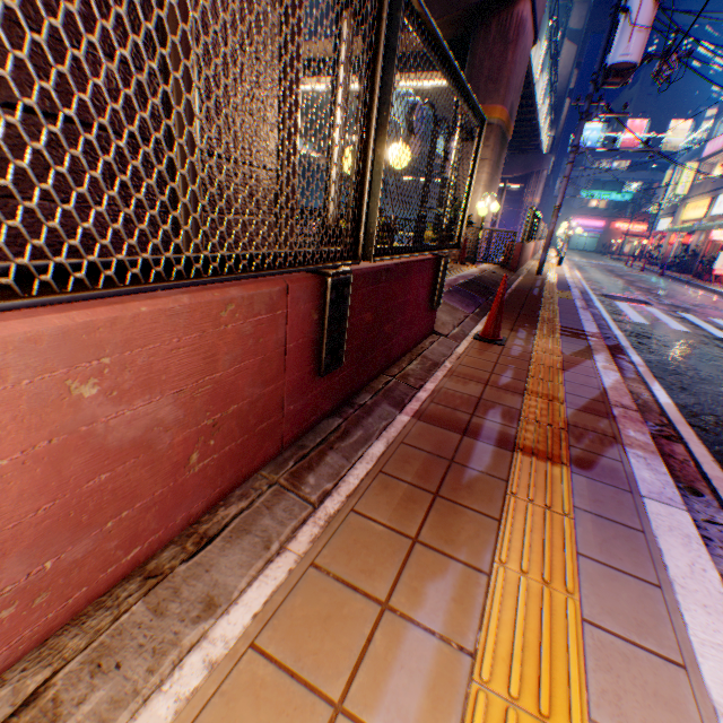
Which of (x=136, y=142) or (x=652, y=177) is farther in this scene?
(x=652, y=177)

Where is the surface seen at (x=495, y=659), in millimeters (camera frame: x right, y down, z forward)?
(451, 1002, 1217)

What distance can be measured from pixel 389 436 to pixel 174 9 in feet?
9.20

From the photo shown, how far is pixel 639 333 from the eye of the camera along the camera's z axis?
716 cm

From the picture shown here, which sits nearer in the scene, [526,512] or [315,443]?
[526,512]

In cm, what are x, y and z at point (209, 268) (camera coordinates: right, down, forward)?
(-45, -27, 106)

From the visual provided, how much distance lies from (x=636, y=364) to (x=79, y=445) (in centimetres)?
638

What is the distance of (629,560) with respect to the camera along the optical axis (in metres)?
1.67

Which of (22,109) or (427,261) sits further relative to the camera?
(427,261)

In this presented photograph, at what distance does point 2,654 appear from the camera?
99cm

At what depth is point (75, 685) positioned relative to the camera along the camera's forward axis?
39.5 inches

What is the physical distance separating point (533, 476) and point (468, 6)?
47.7 ft

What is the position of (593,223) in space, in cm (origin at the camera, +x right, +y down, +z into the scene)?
(4056, -2418, 6316)

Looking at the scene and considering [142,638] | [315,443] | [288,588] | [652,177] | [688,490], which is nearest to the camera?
[142,638]

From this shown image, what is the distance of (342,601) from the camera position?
4.41 feet

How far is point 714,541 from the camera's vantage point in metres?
2.11

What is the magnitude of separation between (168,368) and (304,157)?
55.4 m

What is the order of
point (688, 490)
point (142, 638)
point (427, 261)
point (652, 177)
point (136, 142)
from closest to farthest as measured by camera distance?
point (142, 638) < point (136, 142) < point (688, 490) < point (427, 261) < point (652, 177)

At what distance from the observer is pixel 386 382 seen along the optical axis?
3.07 meters

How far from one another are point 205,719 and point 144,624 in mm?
347

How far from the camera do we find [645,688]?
119 cm

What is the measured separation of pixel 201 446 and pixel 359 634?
90 cm

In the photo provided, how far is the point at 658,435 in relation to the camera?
325 centimetres
